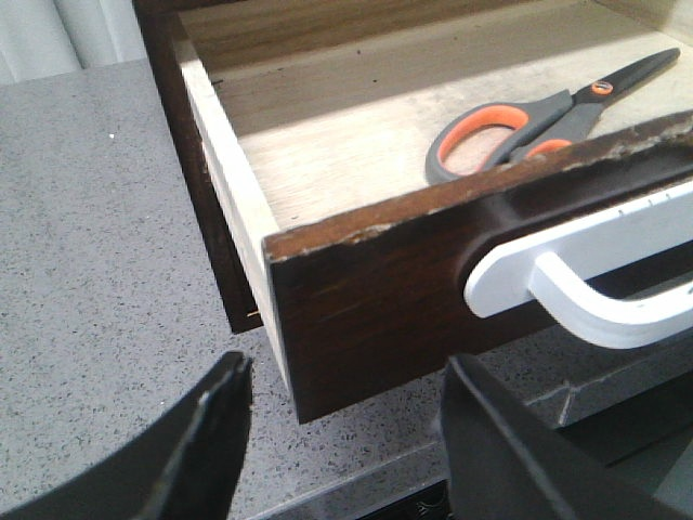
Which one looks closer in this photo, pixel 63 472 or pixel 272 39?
pixel 63 472

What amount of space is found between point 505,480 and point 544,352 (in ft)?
0.847

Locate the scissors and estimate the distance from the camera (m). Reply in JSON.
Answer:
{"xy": [540, 113], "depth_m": 0.286}

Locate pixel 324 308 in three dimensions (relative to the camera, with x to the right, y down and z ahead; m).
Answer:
(-0.006, 0.018, 0.138)

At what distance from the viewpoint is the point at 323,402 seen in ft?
0.550

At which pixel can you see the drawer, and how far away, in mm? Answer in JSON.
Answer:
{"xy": [378, 291], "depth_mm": 143}

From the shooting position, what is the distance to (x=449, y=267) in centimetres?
14.8

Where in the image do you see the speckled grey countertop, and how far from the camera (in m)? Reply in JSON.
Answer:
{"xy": [96, 271], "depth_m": 0.400}

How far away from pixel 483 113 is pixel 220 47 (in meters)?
0.161

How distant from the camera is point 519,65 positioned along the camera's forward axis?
1.117 feet

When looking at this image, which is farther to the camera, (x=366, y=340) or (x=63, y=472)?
(x=63, y=472)

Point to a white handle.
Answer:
(591, 275)

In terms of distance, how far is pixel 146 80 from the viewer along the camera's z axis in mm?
651

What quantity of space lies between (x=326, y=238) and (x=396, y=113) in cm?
20.2

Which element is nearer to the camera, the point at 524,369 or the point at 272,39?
the point at 524,369

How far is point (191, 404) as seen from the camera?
0.087 meters

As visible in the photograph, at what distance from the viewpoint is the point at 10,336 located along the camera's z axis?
35.6 centimetres

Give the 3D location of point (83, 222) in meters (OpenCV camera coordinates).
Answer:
(-0.218, -0.013, 0.445)

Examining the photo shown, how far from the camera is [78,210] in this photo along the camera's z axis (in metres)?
0.459

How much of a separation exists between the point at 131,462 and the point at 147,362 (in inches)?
11.16

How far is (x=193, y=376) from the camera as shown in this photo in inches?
12.77
